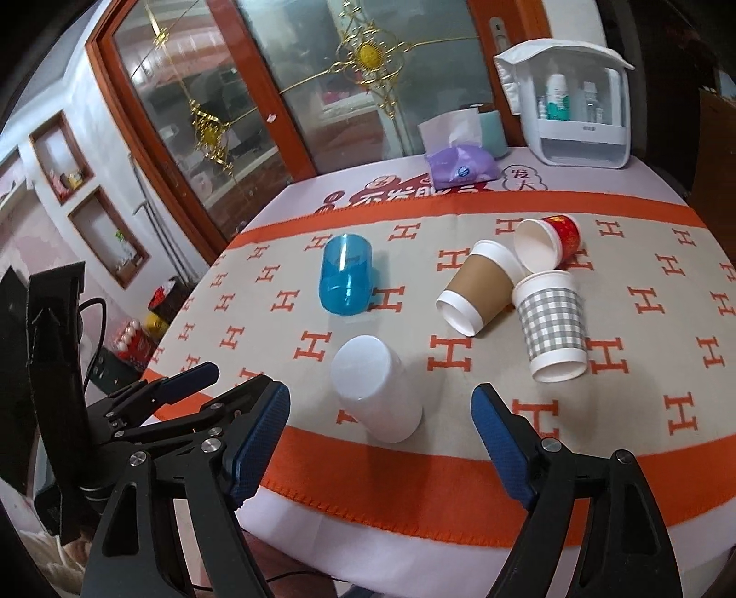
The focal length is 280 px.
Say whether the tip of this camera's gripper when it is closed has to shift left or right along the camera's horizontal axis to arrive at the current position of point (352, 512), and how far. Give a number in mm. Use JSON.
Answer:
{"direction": "left", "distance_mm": 27}

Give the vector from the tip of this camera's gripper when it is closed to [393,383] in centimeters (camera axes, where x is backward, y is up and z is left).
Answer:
(-6.6, -1.1, -0.8)

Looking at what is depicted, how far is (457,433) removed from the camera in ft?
0.760

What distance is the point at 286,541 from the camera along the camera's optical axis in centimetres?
20.1

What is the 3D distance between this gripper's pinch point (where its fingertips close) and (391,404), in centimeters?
7.5

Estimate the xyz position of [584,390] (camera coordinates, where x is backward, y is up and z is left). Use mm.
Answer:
(-209, -71, -193)

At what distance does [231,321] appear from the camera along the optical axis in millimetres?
451

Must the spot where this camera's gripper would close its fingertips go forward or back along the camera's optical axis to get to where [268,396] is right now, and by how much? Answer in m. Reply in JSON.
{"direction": "back", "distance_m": 0.028}

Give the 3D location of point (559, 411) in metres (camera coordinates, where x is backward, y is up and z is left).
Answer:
(-0.209, -0.086, -0.163)

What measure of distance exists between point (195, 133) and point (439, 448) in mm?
1329

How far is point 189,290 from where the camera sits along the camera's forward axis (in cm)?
134.0

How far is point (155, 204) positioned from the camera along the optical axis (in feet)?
3.317

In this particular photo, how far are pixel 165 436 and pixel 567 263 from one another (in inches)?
16.76

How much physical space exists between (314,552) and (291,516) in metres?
0.046

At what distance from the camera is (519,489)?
2.62 inches

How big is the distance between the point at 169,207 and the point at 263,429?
1481mm

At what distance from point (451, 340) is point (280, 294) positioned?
294 mm

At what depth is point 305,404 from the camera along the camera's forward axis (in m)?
0.301

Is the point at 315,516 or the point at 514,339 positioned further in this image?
the point at 514,339

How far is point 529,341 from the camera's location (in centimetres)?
22.4

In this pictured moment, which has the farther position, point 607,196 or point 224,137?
point 224,137

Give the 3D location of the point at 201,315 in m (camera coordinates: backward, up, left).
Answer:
(-0.506, 0.001, 0.378)

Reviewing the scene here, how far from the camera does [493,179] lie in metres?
0.494

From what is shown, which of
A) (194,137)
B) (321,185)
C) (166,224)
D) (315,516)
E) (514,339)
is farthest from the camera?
(166,224)

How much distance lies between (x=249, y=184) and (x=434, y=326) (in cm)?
175.3

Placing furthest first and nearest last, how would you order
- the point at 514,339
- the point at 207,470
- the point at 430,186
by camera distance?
the point at 430,186 > the point at 514,339 > the point at 207,470

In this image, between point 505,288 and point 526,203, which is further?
point 526,203
